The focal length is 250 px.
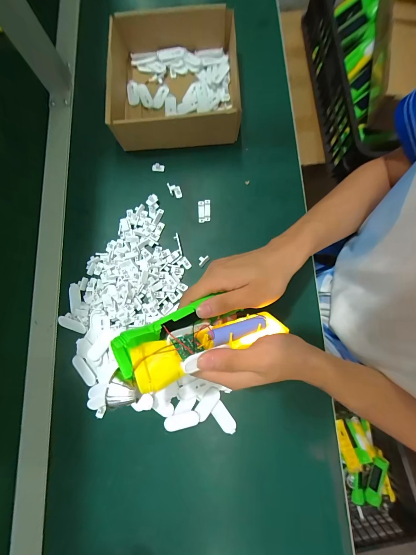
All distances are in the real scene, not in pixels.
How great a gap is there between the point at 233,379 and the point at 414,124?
1.088 ft

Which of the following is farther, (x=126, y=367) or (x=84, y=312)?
(x=84, y=312)

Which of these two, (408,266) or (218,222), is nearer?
(408,266)

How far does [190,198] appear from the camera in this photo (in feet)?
1.343

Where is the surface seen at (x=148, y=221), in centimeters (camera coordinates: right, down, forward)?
(-9.6, -9.1, 39.7)

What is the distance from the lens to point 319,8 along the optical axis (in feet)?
2.451

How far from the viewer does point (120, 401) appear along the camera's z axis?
24.0 centimetres

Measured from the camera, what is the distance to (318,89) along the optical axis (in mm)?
720

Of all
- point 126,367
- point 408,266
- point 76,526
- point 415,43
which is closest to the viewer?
point 126,367

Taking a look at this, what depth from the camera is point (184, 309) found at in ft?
0.855

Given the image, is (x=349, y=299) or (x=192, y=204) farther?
(x=192, y=204)

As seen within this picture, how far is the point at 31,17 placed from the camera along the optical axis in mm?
361

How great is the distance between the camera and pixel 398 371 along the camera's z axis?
28.0 centimetres

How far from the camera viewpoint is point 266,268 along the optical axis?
27.1 centimetres

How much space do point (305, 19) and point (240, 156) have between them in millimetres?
753

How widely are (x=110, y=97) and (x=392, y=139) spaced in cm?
59.6

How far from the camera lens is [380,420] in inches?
11.06

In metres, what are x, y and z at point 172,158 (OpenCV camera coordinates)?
(-0.061, -0.202, 0.420)

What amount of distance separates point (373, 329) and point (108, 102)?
0.489 meters

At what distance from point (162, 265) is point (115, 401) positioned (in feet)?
0.654

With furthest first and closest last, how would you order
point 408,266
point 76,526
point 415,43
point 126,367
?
point 415,43 > point 76,526 > point 408,266 > point 126,367

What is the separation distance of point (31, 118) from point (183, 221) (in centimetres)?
36.6

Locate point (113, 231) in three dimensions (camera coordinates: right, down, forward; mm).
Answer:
(-153, -75, 402)
